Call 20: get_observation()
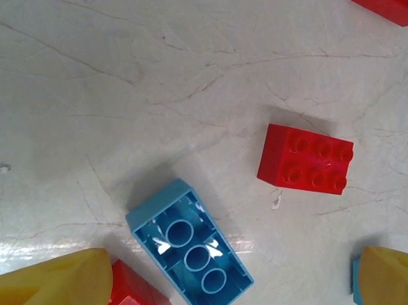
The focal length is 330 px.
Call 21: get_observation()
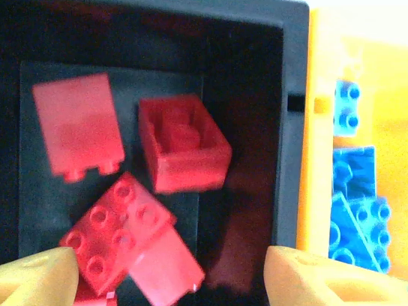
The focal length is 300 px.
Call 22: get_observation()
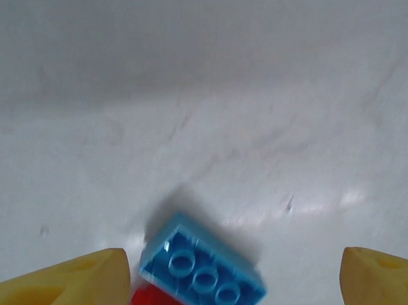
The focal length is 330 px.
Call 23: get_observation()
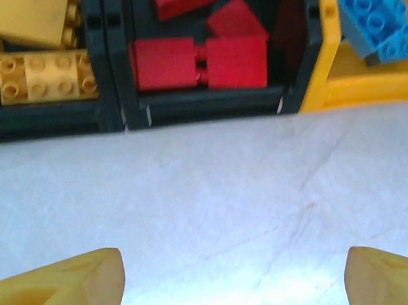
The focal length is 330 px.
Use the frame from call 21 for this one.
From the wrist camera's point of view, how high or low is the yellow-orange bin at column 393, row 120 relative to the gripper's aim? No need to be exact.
Moving 1 cm up aligns it.
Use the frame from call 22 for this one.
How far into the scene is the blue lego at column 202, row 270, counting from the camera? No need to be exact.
17 cm.
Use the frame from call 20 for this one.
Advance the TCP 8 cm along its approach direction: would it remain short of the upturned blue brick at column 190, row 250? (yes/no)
No
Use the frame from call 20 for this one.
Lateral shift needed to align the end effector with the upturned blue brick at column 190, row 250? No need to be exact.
My estimate is 2 cm left.
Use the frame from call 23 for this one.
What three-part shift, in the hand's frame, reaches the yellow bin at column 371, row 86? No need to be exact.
Travel 10 cm right, 0 cm up and 16 cm forward.
